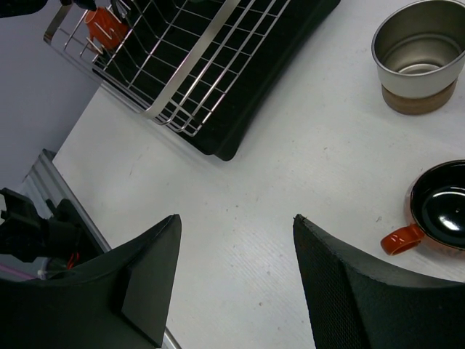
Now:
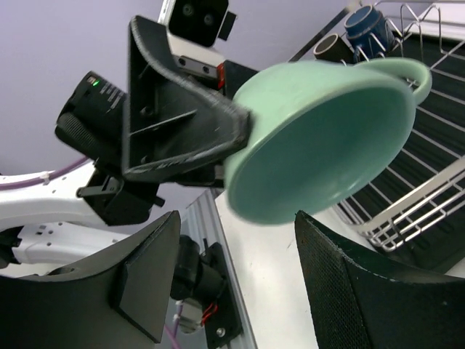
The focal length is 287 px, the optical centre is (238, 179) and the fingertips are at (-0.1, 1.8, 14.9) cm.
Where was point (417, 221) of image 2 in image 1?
[201, 102]
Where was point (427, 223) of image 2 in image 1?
[214, 104]
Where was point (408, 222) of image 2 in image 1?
[194, 103]
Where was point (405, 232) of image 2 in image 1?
[196, 113]
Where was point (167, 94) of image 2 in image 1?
out of view
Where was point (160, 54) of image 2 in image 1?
out of view
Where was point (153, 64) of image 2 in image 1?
out of view
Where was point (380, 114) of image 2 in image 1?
out of view
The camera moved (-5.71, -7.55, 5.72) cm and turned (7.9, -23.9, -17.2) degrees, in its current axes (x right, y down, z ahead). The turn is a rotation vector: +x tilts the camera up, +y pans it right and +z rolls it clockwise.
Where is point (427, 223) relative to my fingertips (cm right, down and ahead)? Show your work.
In image 1: (214, 104)
Lens distortion: small
Corrected for the turn = (214, 104) rotated by (-7.9, 23.9, 17.2) degrees = (354, 156)
Parallax in x = 354 - 427 = -73 px
Pixels from centre = 354 - 238 = 116 px
Depth = (focal length · move right - pixels from centre · move ahead) / parallax = (287 · (-5.71) - 116 · 5.72) / (-73) = (-1638.77 - 663.52) / (-73) = -2302.29 / (-73) = 31.5 cm
Right of the camera ≈ 21.1 cm
Down from the camera ≈ 5.0 cm
From the fingertips = (right, down, depth) - fingertips = (21.1, 5.0, 31.5) - (-0.1, 1.8, 14.9) = (21.2, 3.2, 16.6) cm
Is that point where the fingertips would close? no
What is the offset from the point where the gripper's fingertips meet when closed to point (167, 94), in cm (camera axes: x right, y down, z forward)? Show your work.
In image 1: out of view, so can't triangulate
Depth by eye ≈ 16.5 cm
Right of the camera = (x - centre x) · depth / focal length = (167 - 238) · 16.5 / 287 = -4.1 cm
Down from the camera = (y - centre y) · depth / focal length = (94 - 179) · 16.5 / 287 = -4.9 cm
From the fingertips = (right, down, depth) - fingertips = (-4.1, -4.9, 16.5) - (-0.1, 1.8, 14.9) = (-4.0, -6.7, 1.6) cm
Is that point where the fingertips would close? no
